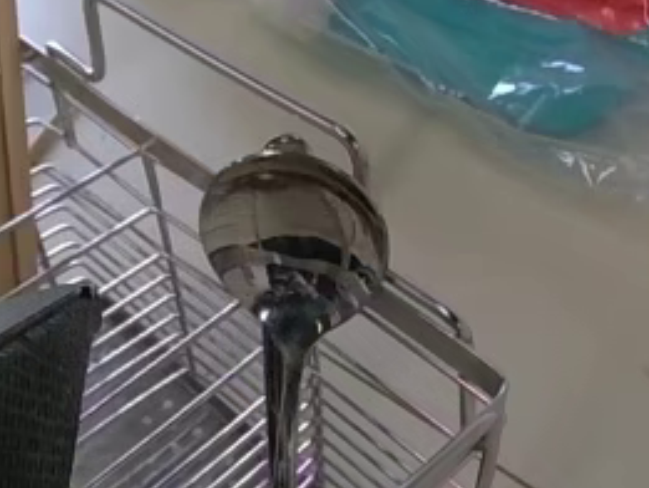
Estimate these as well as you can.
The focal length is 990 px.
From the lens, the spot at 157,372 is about 0.39 m away.
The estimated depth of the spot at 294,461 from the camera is 0.26 m.
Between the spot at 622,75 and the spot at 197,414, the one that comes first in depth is the spot at 197,414.
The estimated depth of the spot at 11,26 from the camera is 0.32 m.
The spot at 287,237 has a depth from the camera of 0.23 m.
